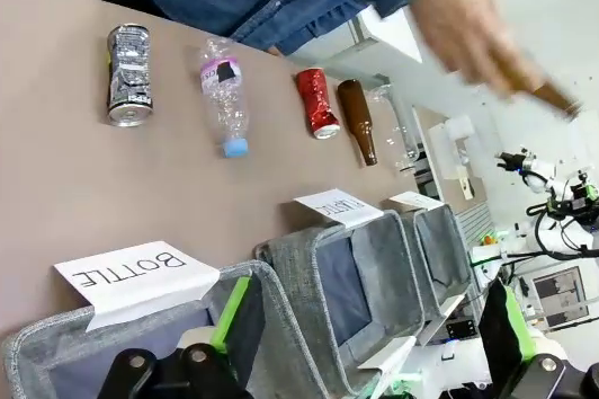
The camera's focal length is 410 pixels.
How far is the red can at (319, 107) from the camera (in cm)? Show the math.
Actual size ~ 13.1 cm
Endpoints: (307, 70), (329, 137)
Size in pixels = sqrt((329 - 307)**2 + (137 - 70)**2) = 71 px
Distance = focal length * actual size / size in pixels = 410 * 13.1 / 71 = 75.6 cm
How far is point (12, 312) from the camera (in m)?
0.253
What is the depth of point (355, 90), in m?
0.875
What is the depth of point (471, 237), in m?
2.175
